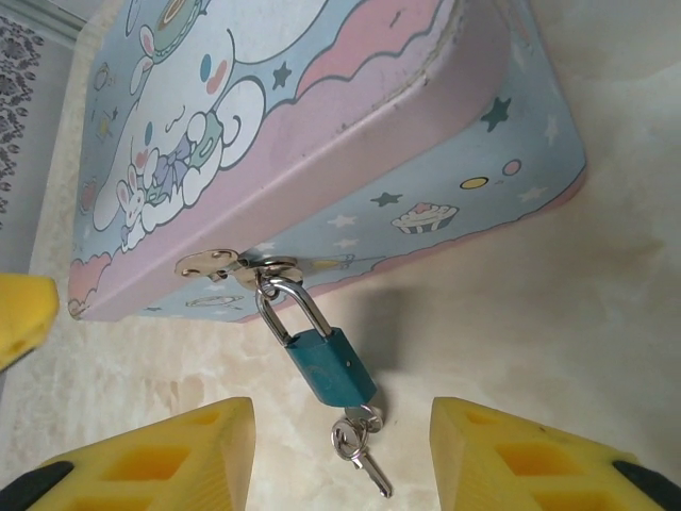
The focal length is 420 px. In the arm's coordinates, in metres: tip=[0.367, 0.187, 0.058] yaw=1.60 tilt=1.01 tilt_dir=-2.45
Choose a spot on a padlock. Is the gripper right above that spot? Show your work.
Padlock: at (331, 363)
Where the gripper would land: (452, 407)
Offset right in the picture ~ -0.025 m
Offset up in the picture ~ 0.013 m
Picture right, in the arm's axes = (cos(yaw), sin(yaw)) = (cos(1.60), sin(1.60)) = (-0.029, 1.000)
Picture up, in the arm's axes = (-sin(yaw), cos(yaw)) = (-1.000, -0.029)
Move = offset right * picture right + offset up * picture up = -0.025 * (-0.029, 1.000) + 0.013 * (-1.000, -0.029) = (-0.012, -0.025) m
Target = tip + move = (0.367, 0.187) + (-0.012, -0.025) = (0.355, 0.162) m
Length of the move = sqrt((-0.012)**2 + (-0.025)**2) = 0.028 m
Lined up (within 0.02 m)? 0.028 >= 0.02, so no
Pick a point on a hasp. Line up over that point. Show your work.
Hasp: at (220, 264)
Where the gripper would land: (452, 407)
Offset right in the picture ~ -0.030 m
Offset up in the picture ~ 0.038 m
Picture right, in the arm's axes = (cos(yaw), sin(yaw)) = (cos(1.60), sin(1.60)) = (-0.029, 1.000)
Picture up, in the arm's axes = (-sin(yaw), cos(yaw)) = (-1.000, -0.029)
Move = offset right * picture right + offset up * picture up = -0.030 * (-0.029, 1.000) + 0.038 * (-1.000, -0.029) = (-0.037, -0.031) m
Target = tip + move = (0.367, 0.187) + (-0.037, -0.031) = (0.330, 0.156) m
Length of the move = sqrt((-0.037)**2 + (-0.031)**2) = 0.048 m
Already lined up (within 0.02 m)? 0.048 >= 0.02, so no
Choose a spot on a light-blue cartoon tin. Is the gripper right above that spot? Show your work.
Light-blue cartoon tin: at (351, 138)
Where the gripper would land: (452, 407)
Offset right in the picture ~ 0.027 m (measured parallel to the ground, though from here the point appears left of the landing spot)
Offset up in the picture ~ 0.047 m
Picture right, in the arm's axes = (cos(yaw), sin(yaw)) = (cos(1.60), sin(1.60)) = (-0.029, 1.000)
Picture up, in the arm's axes = (-sin(yaw), cos(yaw)) = (-1.000, -0.029)
Move = offset right * picture right + offset up * picture up = 0.027 * (-0.029, 1.000) + 0.047 * (-1.000, -0.029) = (-0.048, 0.026) m
Target = tip + move = (0.367, 0.187) + (-0.048, 0.026) = (0.319, 0.213) m
Length of the move = sqrt((-0.048)**2 + 0.026**2) = 0.055 m
Lined up (within 0.02 m)? 0.055 >= 0.02, so no
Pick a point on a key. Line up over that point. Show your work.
Key: at (370, 465)
Where the gripper would land: (452, 407)
Offset right in the picture ~ -0.032 m
Offset up in the picture ~ -0.020 m
Picture right, in the arm's axes = (cos(yaw), sin(yaw)) = (cos(1.60), sin(1.60)) = (-0.029, 1.000)
Picture up, in the arm's axes = (-sin(yaw), cos(yaw)) = (-1.000, -0.029)
Move = offset right * picture right + offset up * picture up = -0.032 * (-0.029, 1.000) + (-0.020) * (-1.000, -0.029) = (0.021, -0.031) m
Target = tip + move = (0.367, 0.187) + (0.021, -0.031) = (0.388, 0.156) m
Length of the move = sqrt(0.021**2 + (-0.031)**2) = 0.037 m
Already lined up (within 0.02 m)? 0.037 >= 0.02, so no
